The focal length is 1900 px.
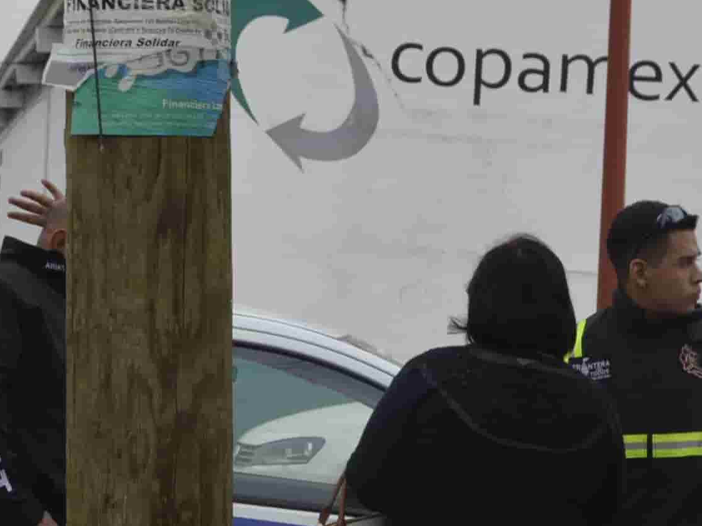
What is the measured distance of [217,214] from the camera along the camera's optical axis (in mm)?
3034

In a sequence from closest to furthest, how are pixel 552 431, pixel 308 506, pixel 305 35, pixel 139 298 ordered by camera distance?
1. pixel 139 298
2. pixel 552 431
3. pixel 308 506
4. pixel 305 35

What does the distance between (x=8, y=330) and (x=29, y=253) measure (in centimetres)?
30

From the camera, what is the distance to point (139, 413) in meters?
2.95

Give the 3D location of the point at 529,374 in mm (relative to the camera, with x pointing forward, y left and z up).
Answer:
(4373, -409, -256)

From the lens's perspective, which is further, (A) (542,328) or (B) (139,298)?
(A) (542,328)

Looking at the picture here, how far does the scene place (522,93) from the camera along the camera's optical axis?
20821 mm

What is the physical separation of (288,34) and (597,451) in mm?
16360

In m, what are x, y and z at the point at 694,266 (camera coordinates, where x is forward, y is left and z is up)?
(5.10, -0.91, -0.01)

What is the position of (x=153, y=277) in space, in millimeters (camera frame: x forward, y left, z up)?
(2961, 309, -22)

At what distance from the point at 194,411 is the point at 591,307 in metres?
18.2

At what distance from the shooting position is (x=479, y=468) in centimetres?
428

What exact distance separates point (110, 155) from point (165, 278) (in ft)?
0.70

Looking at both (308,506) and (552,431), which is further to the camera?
(308,506)

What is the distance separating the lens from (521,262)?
4438 mm

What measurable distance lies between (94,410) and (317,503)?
2.60 m

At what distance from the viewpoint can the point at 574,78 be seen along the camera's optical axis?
823 inches

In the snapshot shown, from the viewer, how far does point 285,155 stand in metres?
20.3

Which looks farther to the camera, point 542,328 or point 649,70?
point 649,70

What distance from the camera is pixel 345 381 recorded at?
5.68 metres

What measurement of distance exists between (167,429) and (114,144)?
457 millimetres

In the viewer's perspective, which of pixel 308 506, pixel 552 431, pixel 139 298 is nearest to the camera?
pixel 139 298

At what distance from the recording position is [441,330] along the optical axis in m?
20.1
